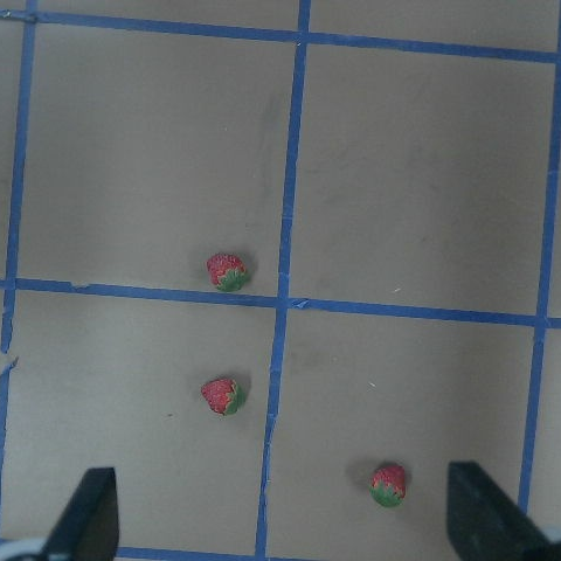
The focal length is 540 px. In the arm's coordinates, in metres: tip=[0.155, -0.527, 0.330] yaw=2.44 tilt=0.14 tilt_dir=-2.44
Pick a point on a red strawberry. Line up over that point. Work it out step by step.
Red strawberry: at (227, 269)
Spot straight below the gripper: (247, 359)
Error right in the picture ≈ -0.017 m
Error up in the picture ≈ 0.080 m
Picture right, in the arm's axes = (cos(yaw), sin(yaw)) = (cos(2.44), sin(2.44)) = (-0.764, 0.645)
Picture up, in the arm's axes = (-sin(yaw), cos(yaw)) = (-0.645, -0.764)
Move = error right × picture right + error up × picture up = -0.017 × (-0.764, 0.645) + 0.080 × (-0.645, -0.764) = (-0.039, -0.072) m
New position = tip + move = (0.155, -0.527) + (-0.039, -0.072) = (0.116, -0.599) m
Length of the move = √((-0.039)² + (-0.072)²) = 0.082 m
Lined up to begin with (within 0.02 m)? 0.082 ≥ 0.02, so no
